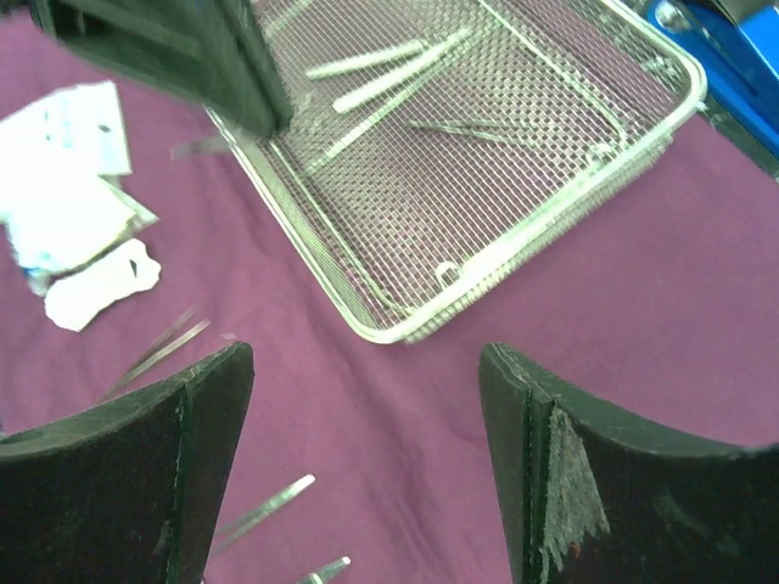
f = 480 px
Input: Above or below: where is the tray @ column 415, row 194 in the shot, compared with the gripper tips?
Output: above
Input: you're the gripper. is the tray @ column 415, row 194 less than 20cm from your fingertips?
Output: nope
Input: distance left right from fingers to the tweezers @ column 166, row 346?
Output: left: 17.7cm
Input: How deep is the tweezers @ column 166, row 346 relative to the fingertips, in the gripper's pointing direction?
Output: about 14.3cm
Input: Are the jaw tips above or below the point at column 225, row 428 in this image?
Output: above
